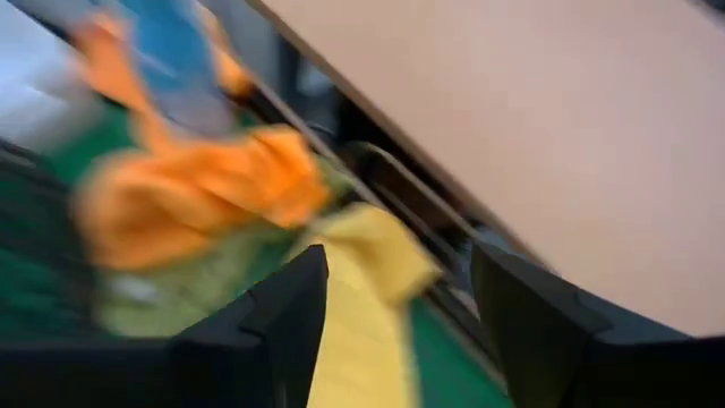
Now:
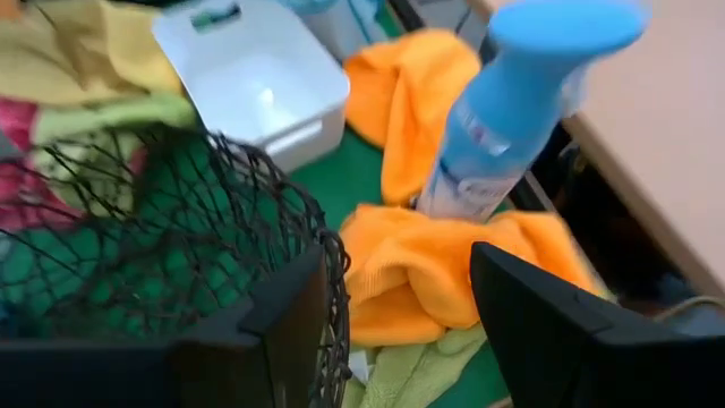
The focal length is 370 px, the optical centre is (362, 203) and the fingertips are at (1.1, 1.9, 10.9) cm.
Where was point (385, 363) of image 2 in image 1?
[164, 279]
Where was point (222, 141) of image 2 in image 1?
out of view
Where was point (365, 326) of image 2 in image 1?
[129, 252]
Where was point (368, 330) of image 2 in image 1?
[133, 254]
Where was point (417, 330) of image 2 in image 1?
[178, 242]
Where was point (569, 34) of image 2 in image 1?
out of view
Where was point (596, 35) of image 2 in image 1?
out of view
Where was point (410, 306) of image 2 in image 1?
[166, 224]
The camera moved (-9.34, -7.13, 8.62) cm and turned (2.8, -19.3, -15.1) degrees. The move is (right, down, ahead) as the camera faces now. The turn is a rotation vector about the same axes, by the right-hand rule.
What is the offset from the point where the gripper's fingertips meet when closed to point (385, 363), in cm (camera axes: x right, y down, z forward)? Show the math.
In image 1: (164, 279)
Lens distortion: small
With the camera's turn undone = (164, 279) rotated by (-2.8, 19.3, 15.1) degrees = (289, 255)
Disparity in y = 255 - 363 = -108 px
Pixels from centre = 255 - 203 = 52 px
Depth = (focal length × move down - pixels from centre × move ahead) / disparity = (370 × (-7.13) - 52 × 8.62) / (-108) = (-2638.1 - 448.24) / (-108) = -3086.34 / (-108) = 28.6 cm
Right of the camera = (x - centre x) × depth / focal length = (385 - 362) × 28.6 / 370 = 1.8 cm
Down from the camera = (y - centre y) × depth / focal length = (363 - 203) × 28.6 / 370 = 12.4 cm
From the fingertips = (right, down, depth) - fingertips = (1.8, 12.4, 28.6) - (1.1, 1.9, 10.9) = (0.7, 10.5, 17.7) cm
Would the fingertips close on that exact spot? no
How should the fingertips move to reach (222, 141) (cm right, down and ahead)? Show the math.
In image 1: out of view, so can't triangulate
Depth ≈ 28.6 cm
Right of the camera = (x - centre x) × depth / focal length = (222 - 362) × 28.6 / 370 = -10.8 cm
Down from the camera = (y - centre y) × depth / focal length = (141 - 203) × 28.6 / 370 = -4.8 cm
From the fingertips = (right, down, depth) - fingertips = (-10.8, -4.8, 28.6) - (1.1, 1.9, 10.9) = (-11.9, -6.7, 17.7) cm
Would the fingertips close on that exact spot? no
